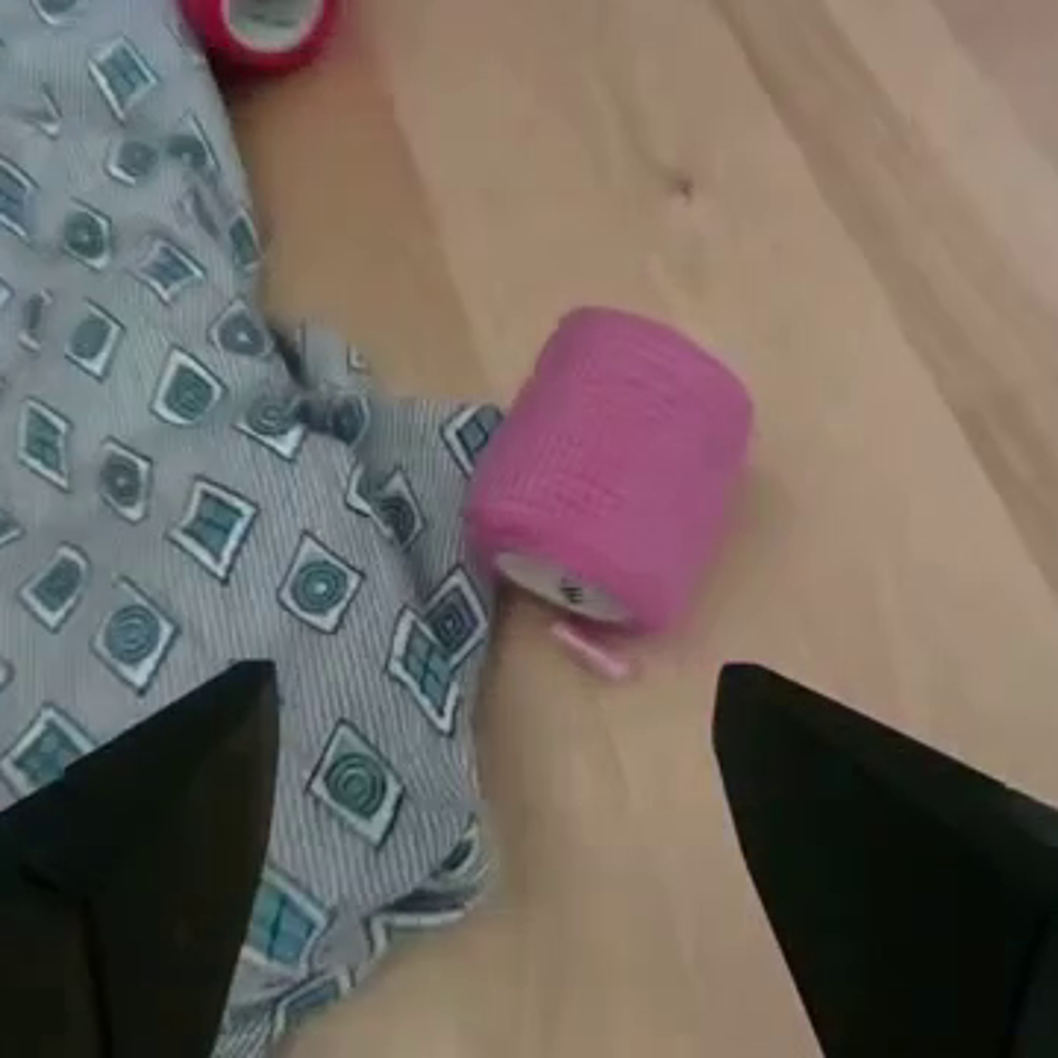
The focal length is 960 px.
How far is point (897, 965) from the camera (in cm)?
7.4
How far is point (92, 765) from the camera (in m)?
0.076
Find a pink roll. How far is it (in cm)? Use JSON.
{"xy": [615, 474], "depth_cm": 18.0}
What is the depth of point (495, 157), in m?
0.274
